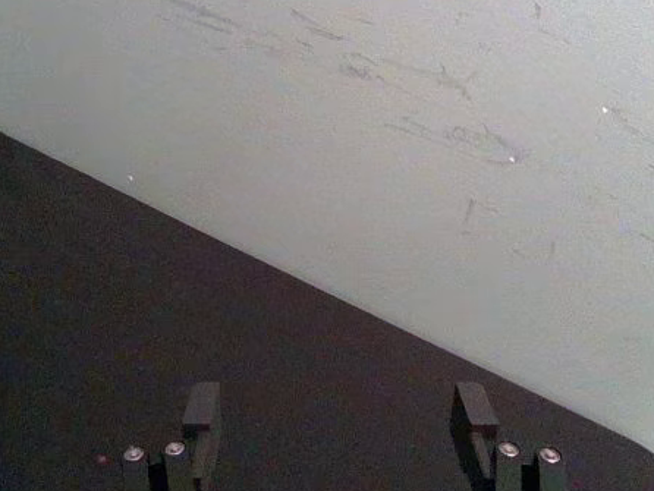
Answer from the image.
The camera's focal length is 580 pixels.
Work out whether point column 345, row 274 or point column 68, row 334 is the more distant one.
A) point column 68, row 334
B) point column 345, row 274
B) point column 345, row 274
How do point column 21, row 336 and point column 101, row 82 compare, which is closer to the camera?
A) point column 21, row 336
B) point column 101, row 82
A) point column 21, row 336
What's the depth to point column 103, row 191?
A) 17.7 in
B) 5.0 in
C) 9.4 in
A) 17.7 in
